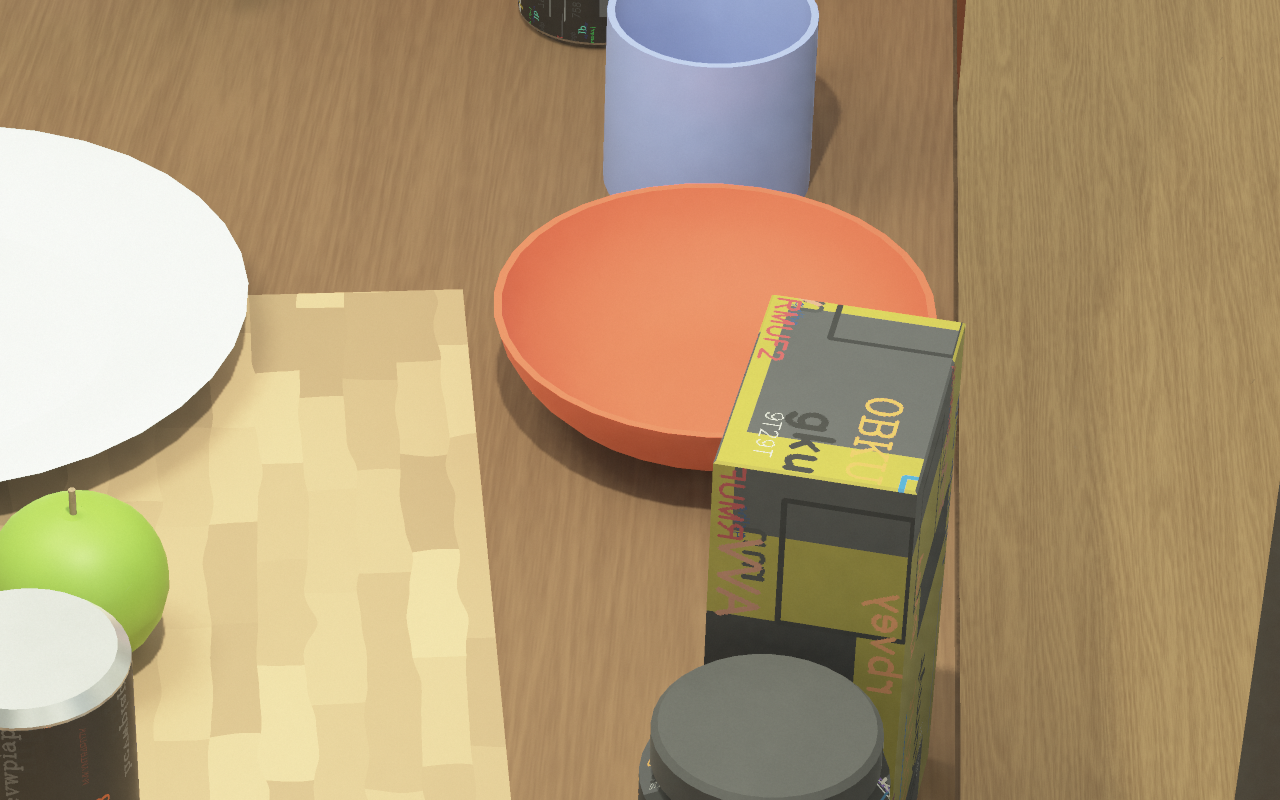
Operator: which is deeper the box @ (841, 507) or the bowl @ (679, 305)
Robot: My answer is the bowl.
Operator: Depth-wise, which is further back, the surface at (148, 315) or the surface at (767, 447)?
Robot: The farther one is the surface at (148, 315).
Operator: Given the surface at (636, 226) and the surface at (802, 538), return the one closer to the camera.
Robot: The surface at (802, 538) is the nearer one.
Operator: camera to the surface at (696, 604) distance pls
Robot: The depth is 154 centimetres.
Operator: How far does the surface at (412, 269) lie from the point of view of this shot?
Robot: Looks like 171 centimetres.
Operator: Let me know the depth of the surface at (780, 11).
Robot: Around 175 centimetres.
